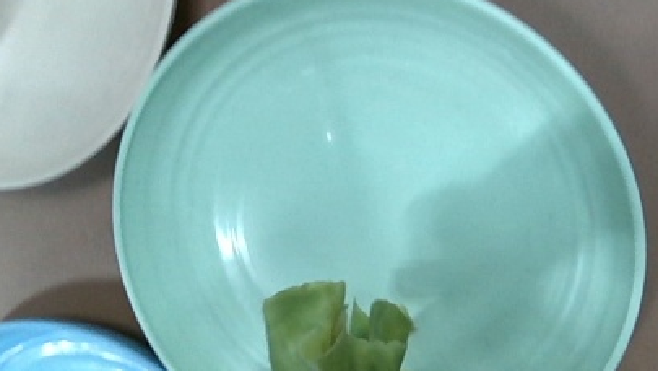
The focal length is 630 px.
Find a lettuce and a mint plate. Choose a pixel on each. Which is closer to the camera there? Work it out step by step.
Lettuce: at (341, 345), depth ≈ 15.6 cm
Mint plate: at (390, 174), depth ≈ 24.8 cm
Depths: 15.6 < 24.8
Closer: lettuce
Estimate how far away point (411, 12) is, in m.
0.220
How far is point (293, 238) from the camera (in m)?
0.264
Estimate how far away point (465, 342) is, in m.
0.254
